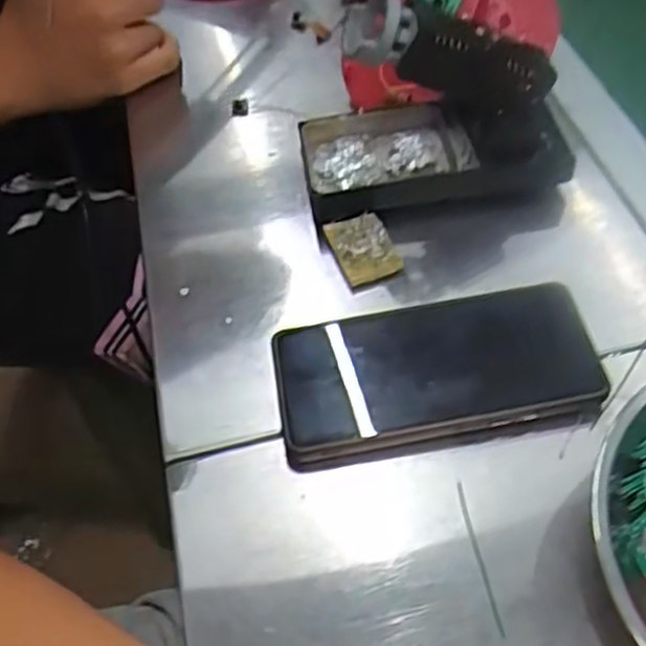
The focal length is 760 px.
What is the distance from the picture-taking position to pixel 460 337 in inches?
15.80

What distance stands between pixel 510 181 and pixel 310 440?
22.0cm

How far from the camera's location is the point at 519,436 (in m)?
0.382

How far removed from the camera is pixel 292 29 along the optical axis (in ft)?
2.111

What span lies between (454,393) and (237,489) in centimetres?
11.9

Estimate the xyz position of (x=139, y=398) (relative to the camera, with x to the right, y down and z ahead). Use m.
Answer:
(-0.276, 0.115, 1.167)

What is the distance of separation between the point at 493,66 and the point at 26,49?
1.090ft

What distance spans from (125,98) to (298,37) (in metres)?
0.158

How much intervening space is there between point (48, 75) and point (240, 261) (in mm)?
243

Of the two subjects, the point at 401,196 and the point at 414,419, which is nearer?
the point at 414,419

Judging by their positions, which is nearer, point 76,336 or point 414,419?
point 414,419

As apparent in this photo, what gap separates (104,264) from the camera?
727 mm

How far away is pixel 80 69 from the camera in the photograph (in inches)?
22.80

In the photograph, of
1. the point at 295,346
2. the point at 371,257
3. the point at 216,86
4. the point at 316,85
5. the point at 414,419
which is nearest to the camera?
the point at 414,419

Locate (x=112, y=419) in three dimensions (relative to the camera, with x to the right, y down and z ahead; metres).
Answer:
(-0.321, 0.148, 1.181)

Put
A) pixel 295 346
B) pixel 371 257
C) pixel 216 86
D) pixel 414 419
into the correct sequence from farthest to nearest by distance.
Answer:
pixel 216 86
pixel 371 257
pixel 295 346
pixel 414 419

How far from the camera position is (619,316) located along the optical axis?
41.7cm

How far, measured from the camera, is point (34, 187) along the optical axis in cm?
75.2

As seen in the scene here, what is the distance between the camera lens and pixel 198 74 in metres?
0.703

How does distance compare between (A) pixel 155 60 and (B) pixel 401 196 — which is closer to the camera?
(B) pixel 401 196

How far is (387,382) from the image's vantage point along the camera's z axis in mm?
386

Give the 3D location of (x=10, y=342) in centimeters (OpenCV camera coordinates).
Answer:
(-31.3, 2.0, 78.5)

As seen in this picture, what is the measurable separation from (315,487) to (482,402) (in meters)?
0.094
